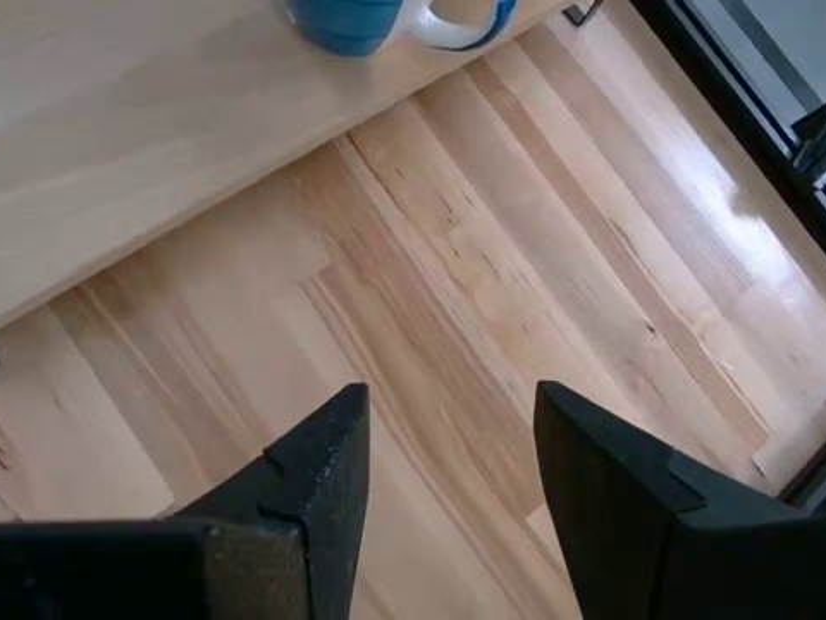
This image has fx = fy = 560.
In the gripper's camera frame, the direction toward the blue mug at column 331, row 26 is up.
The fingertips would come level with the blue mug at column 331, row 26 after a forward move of 18.4 cm.
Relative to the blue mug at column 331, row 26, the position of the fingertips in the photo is lower.
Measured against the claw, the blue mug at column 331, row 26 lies left.
